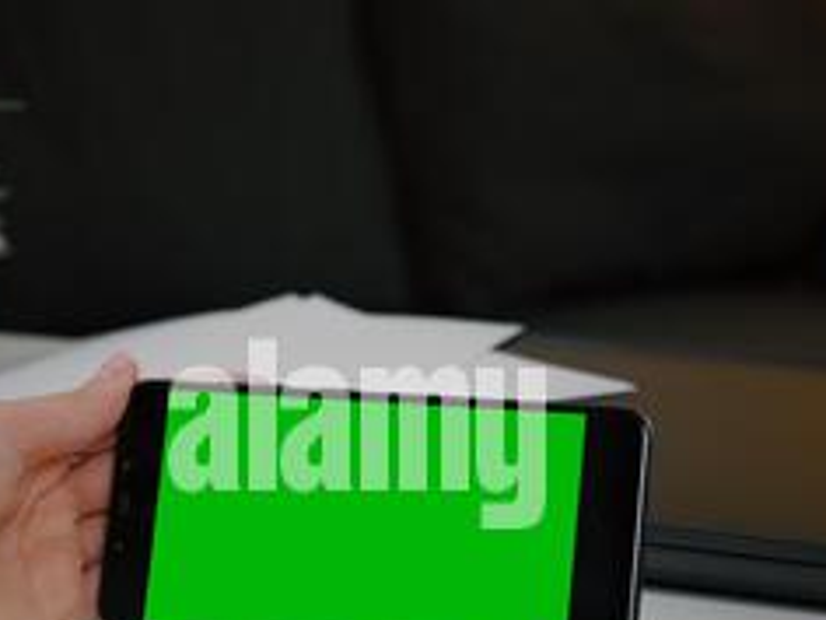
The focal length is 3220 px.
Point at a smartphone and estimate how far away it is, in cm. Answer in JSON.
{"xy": [379, 523], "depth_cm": 93.5}
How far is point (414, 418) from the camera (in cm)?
93.5
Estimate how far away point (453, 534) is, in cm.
93.1
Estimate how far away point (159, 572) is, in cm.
93.5
